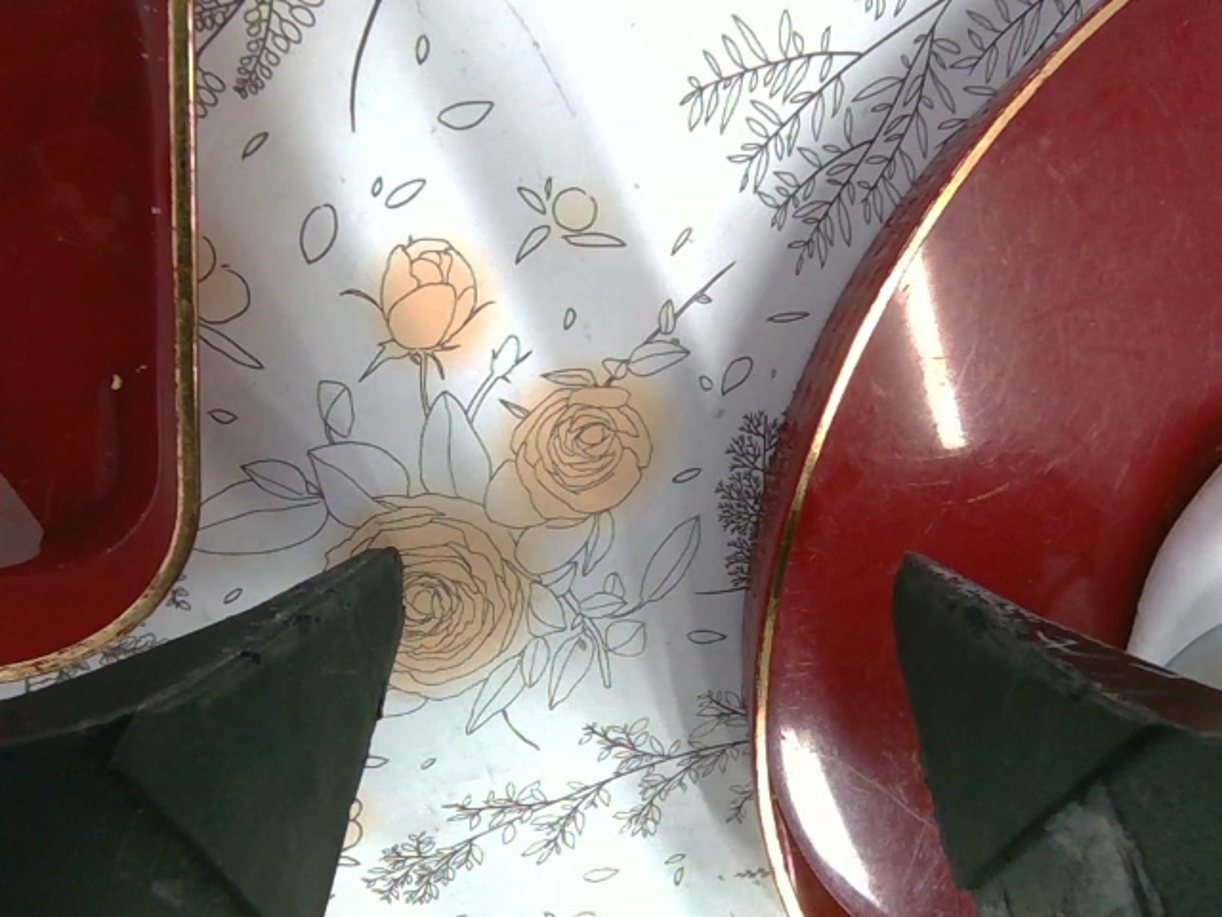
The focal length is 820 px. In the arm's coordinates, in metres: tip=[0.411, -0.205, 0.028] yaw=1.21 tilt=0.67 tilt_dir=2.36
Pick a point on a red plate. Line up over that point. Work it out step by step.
Red plate: pixel (1161, 268)
Where the gripper would land: (615, 541)
Offset right in the image ≈ 0.125 m
Offset up in the image ≈ 0.053 m
Image right, in the arm's axes = (cos(yaw), sin(yaw)) = (cos(1.21), sin(1.21)) = (0.353, 0.936)
Image up, in the arm's axes = (-sin(yaw), cos(yaw)) = (-0.936, 0.353)
Move = offset right · image right + offset up · image up = 0.125 · (0.353, 0.936) + 0.053 · (-0.936, 0.353) = (-0.005, 0.136) m
New position = tip + move = (0.411, -0.205) + (-0.005, 0.136) = (0.406, -0.069) m
Distance to move = √((-0.005)² + 0.136²) = 0.136 m
Lined up before moving (within 0.02 m)? 0.136 ≥ 0.02, so no
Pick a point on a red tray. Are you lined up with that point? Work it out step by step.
Red tray: pixel (14, 100)
Where the gripper would land: (615, 541)
Offset right in the image ≈ -0.089 m
Offset up in the image ≈ 0.078 m
Image right, in the arm's axes = (cos(yaw), sin(yaw)) = (cos(1.21), sin(1.21)) = (0.353, 0.936)
Image up, in the arm's axes = (-sin(yaw), cos(yaw)) = (-0.936, 0.353)
Move = offset right · image right + offset up · image up = -0.089 · (0.353, 0.936) + 0.078 · (-0.936, 0.353) = (-0.104, -0.056) m
New position = tip + move = (0.411, -0.205) + (-0.104, -0.056) = (0.307, -0.261) m
Distance to move = √((-0.104)² + (-0.056)²) = 0.118 m
Lined up (within 0.02 m)? 0.118 ≥ 0.02, so no
